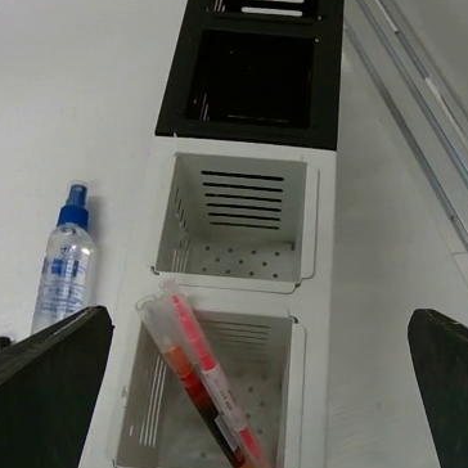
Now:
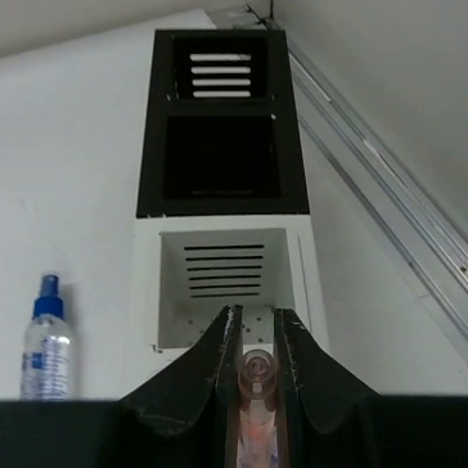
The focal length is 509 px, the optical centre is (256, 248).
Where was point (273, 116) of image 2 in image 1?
[316, 39]
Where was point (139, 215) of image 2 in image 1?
[158, 132]
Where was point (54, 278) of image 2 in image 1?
[82, 188]
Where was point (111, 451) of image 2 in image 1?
on the gripper
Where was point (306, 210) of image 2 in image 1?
[333, 146]
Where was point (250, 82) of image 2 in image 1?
[302, 1]
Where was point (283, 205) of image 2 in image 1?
[309, 137]
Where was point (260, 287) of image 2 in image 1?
[280, 221]
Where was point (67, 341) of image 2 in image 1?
[87, 252]
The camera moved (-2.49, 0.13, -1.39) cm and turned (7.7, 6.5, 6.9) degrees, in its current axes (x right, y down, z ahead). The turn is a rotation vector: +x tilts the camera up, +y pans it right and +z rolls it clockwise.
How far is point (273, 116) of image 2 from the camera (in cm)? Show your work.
In image 1: (316, 39)
Lens distortion: small
With the camera's turn undone = (316, 39) rotated by (-7.7, -6.5, -6.9) degrees = (236, 114)
Parallax in x = 236 − 273 = -37 px
Pixels from centre = 236 − 256 = -20 px
Depth = (focal length × move right − pixels from centre × move ahead) / parallax = (509 × (-2.49) − (-20) × (-1.39)) / (-37) = (-1267.41 − 27.8) / (-37) = -1295.21 / (-37) = 35.0 cm
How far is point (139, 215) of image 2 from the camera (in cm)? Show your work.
In image 1: (158, 132)
Lens distortion: small
With the camera's turn undone = (158, 132) rotated by (-7.7, -6.5, -6.9) degrees = (90, 216)
Parallax in x = 90 − 139 = -49 px
Pixels from centre = 90 − 256 = -166 px
Depth = (focal length × move right − pixels from centre × move ahead) / parallax = (509 × (-2.49) − (-166) × (-1.39)) / (-49) = (-1267.41 − 230.74) / (-49) = -1498.15 / (-49) = 30.6 cm
